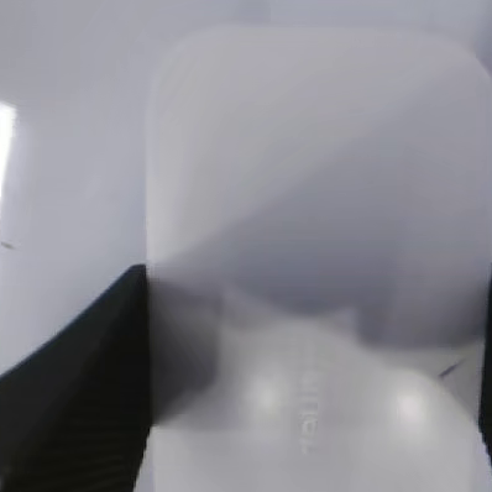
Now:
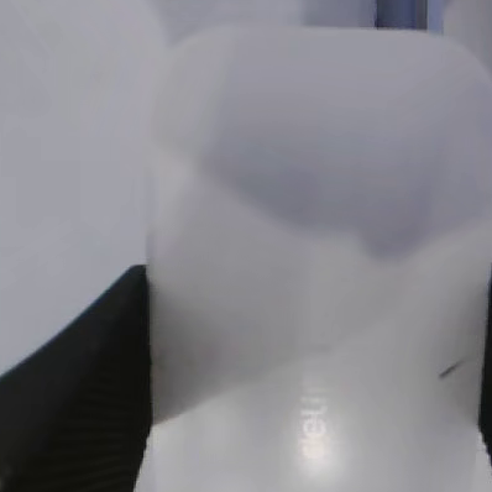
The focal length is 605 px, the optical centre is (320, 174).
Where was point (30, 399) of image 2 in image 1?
on the gripper
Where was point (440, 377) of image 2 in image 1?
moved
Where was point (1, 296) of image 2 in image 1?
out of view
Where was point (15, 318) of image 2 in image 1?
out of view
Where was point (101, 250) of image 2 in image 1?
out of view
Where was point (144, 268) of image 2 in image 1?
on the gripper
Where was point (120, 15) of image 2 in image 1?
out of view
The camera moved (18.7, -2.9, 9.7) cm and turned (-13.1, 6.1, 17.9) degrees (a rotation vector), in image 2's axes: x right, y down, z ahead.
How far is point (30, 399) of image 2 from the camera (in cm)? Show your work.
Match in image 1: it moves with the camera, so can't triangulate
Depth by eye ≈ 7.4 cm
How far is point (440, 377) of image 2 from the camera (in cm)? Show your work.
Match in image 1: it moved, so can't triangulate
Depth by eye ≈ 11.6 cm
